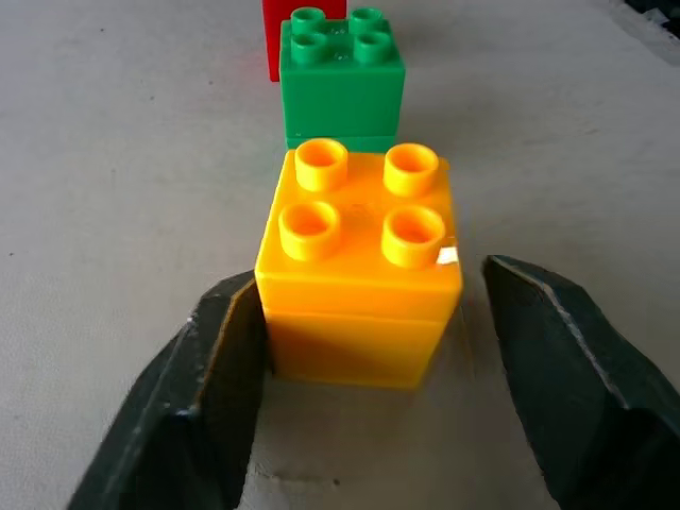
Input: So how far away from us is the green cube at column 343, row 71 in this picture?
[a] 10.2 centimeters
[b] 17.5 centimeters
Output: a
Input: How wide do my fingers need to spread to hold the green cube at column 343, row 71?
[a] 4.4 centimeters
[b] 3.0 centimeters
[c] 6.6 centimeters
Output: b
